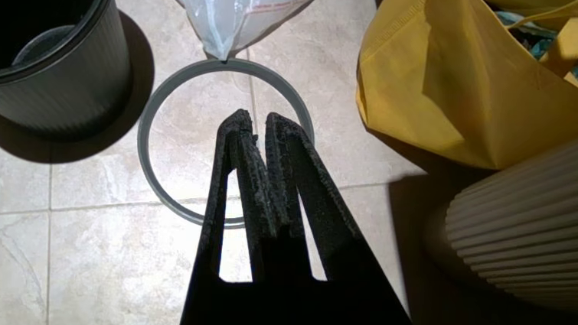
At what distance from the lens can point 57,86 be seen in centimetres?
55.1

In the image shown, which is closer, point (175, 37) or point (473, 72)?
point (473, 72)

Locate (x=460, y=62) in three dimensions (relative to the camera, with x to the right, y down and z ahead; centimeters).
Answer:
(17.7, -10.6, 54.0)

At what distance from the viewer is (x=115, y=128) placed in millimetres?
693

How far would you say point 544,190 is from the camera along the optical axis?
1.518 ft

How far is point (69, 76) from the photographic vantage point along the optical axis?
1.808 feet

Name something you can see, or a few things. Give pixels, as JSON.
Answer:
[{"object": "hoop", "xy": [163, 176]}]

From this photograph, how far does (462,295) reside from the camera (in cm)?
68.8

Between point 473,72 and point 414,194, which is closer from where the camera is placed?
point 473,72

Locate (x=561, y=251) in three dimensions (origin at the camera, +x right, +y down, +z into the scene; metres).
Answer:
(0.232, 0.077, 0.459)

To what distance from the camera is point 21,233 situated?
0.638 m

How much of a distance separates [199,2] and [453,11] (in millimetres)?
378

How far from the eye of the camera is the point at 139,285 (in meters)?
0.638

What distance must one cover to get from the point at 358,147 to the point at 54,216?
1.442 feet

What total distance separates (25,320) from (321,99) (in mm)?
511

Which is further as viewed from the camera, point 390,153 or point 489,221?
point 390,153

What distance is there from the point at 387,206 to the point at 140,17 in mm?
471

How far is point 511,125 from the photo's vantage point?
520 mm
